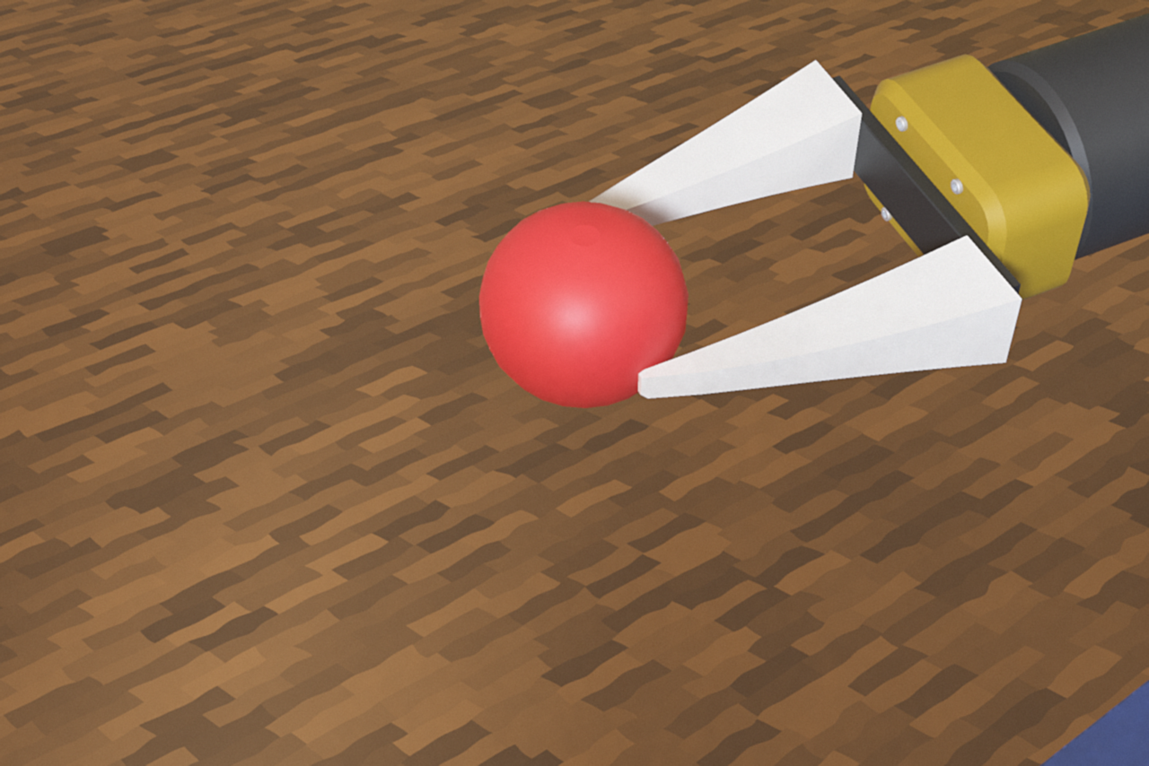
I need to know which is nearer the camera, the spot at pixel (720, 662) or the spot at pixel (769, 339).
the spot at pixel (769, 339)
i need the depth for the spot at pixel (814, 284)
2.47 m
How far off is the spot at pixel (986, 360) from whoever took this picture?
0.64 m
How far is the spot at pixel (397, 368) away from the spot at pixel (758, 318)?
0.44 m
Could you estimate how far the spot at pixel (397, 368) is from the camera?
2.30 m
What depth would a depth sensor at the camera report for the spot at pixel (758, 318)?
2.39 m
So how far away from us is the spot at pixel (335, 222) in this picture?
2.67 m
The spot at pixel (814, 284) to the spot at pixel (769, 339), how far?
1.86 m
